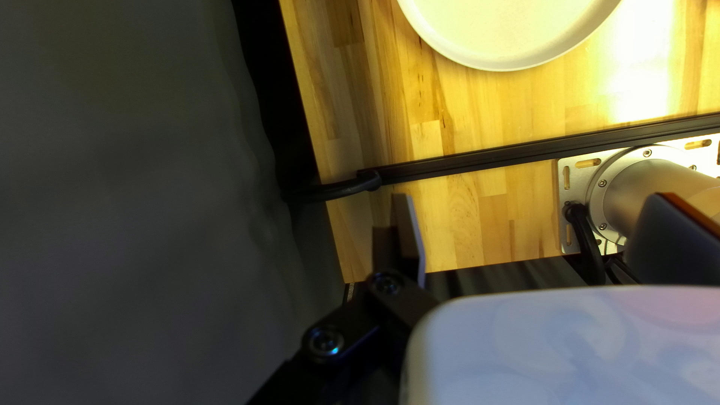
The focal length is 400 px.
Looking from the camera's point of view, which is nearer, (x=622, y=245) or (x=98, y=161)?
(x=98, y=161)

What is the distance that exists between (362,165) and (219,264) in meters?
0.201

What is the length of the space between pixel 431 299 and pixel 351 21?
0.409m

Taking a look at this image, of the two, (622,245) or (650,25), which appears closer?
(650,25)

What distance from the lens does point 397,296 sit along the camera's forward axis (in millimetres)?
99

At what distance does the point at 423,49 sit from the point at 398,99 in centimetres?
6.0

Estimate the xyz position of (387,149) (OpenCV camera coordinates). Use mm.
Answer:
(35, -74, 483)

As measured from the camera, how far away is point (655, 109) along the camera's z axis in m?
0.444

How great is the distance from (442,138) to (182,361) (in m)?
0.357

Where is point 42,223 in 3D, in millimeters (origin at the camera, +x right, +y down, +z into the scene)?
(-198, 8, 252)

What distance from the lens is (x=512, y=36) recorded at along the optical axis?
42.8cm

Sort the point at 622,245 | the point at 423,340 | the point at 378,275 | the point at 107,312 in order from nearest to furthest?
the point at 423,340 < the point at 378,275 < the point at 107,312 < the point at 622,245

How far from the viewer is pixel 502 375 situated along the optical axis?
2.56 inches

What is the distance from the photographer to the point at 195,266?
0.393m

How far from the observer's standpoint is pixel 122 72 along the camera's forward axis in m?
0.334

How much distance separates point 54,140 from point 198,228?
160mm

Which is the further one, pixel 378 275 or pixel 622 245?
pixel 622 245

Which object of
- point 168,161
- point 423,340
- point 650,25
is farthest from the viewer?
point 650,25

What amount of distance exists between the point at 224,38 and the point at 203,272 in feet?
1.008

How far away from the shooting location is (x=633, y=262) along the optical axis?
0.148 m

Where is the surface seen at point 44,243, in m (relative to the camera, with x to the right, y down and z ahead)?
(-0.197, 0.021, 0.251)

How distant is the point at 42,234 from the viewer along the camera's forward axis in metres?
0.251

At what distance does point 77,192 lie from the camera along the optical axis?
0.278 meters
